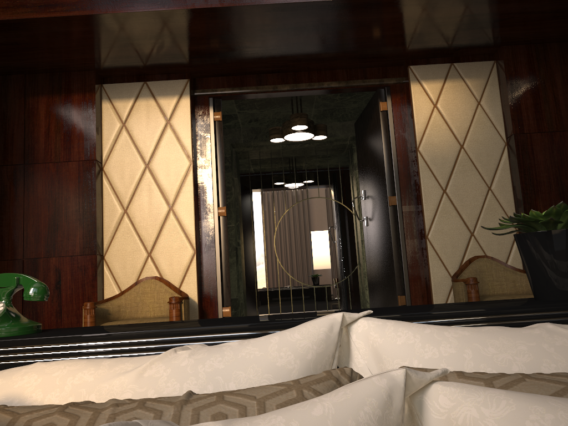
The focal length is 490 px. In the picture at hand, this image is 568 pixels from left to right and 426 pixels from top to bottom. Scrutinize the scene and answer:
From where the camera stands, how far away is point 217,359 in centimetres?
69

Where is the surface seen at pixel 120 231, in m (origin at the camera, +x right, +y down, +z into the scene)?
(-1.06, 0.12, 3.19)

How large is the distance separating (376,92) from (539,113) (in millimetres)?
1080

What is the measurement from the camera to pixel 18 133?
318 centimetres

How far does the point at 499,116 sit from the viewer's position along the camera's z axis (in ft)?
10.8

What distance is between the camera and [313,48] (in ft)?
10.3

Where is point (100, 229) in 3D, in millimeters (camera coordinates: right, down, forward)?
(-1180, 105, 3167)

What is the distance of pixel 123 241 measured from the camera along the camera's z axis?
3180 millimetres

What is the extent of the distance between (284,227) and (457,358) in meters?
4.46

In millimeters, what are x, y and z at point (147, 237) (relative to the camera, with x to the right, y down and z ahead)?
(-885, 160, 3182)

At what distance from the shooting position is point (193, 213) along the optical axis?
126 inches

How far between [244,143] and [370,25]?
2264 millimetres

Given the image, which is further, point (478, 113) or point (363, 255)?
point (363, 255)

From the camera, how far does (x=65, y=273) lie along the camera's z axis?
3060 mm

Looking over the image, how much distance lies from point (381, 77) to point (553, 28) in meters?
1.10

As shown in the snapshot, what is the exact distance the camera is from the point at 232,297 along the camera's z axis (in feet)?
15.4

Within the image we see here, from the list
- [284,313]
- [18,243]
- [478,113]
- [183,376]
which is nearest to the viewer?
[183,376]

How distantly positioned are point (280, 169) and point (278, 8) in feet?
8.63

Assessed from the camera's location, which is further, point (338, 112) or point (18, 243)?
point (338, 112)

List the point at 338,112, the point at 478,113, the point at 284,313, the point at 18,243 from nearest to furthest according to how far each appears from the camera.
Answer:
the point at 18,243
the point at 478,113
the point at 338,112
the point at 284,313

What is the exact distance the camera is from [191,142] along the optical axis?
3279 millimetres

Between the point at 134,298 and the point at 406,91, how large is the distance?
7.48 ft

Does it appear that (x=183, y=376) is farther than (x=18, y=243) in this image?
No
